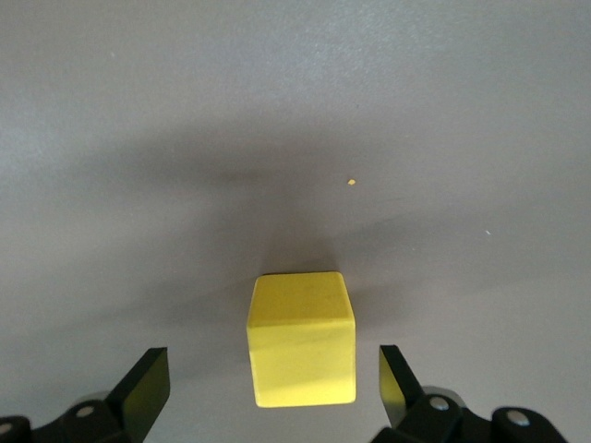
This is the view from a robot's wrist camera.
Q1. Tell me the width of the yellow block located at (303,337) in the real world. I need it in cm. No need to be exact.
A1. 5 cm.

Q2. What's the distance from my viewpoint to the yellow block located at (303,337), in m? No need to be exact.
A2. 0.16 m.

